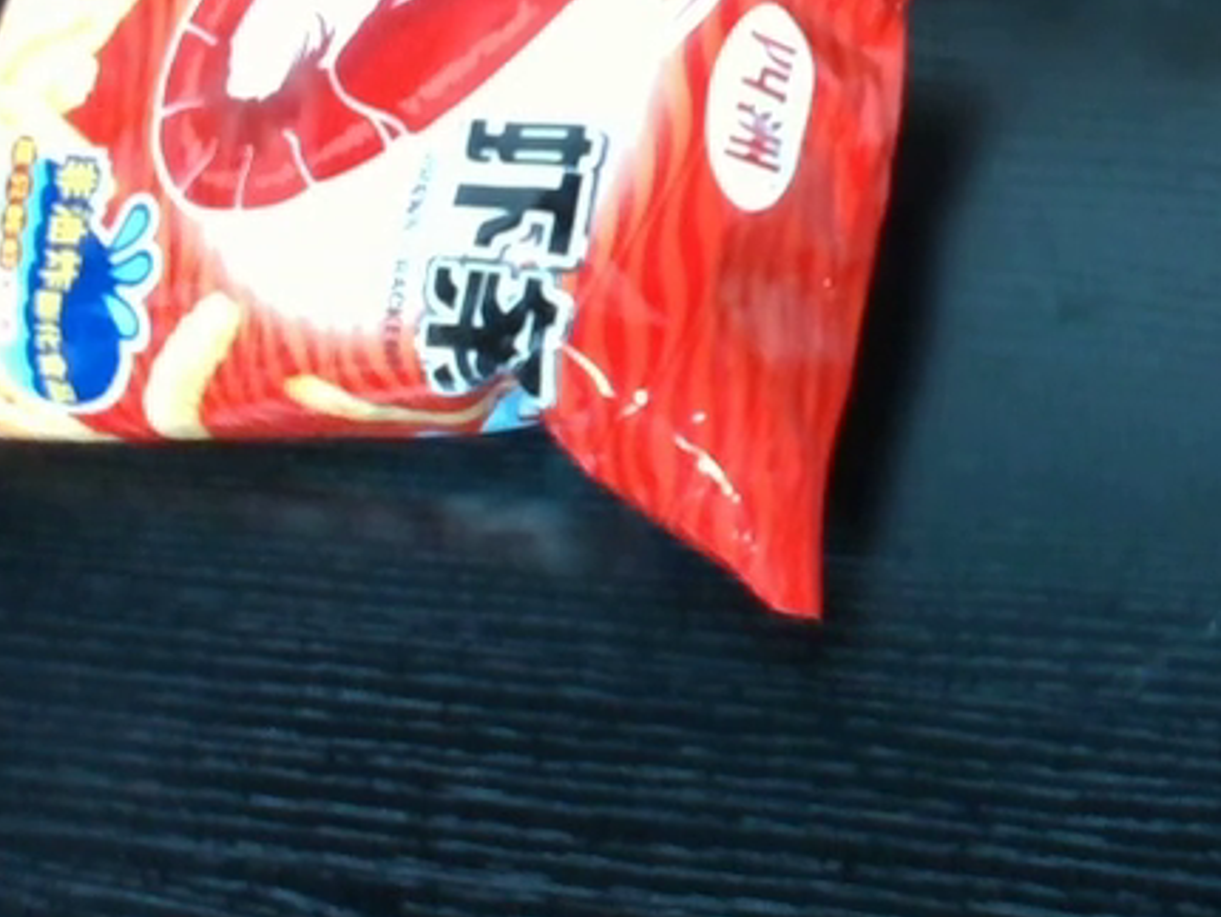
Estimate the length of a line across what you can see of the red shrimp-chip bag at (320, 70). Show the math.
True size ≈ 17.5 cm
Edges: (5, 15), (886, 170)
Size in pixels = sqrt((886 - 5)^2 + (170 - 15)^2) = 895 px
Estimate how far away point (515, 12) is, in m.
0.296
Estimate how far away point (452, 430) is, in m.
0.317
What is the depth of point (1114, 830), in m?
0.299
